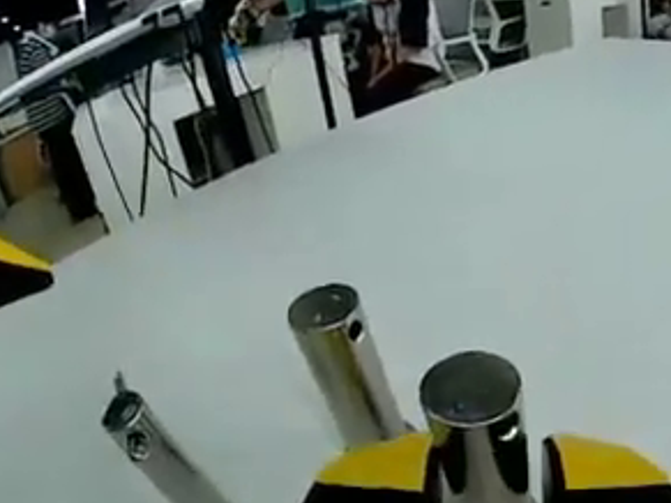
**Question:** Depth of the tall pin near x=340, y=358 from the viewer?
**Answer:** 12.5 centimeters

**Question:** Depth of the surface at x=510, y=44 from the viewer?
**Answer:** 323.5 centimeters

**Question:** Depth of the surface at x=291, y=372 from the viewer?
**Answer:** 20.7 centimeters

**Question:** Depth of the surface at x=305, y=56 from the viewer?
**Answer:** 190.6 centimeters

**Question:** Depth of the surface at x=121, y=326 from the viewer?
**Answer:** 27.6 centimeters

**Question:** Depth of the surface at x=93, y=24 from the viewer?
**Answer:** 422.5 centimeters

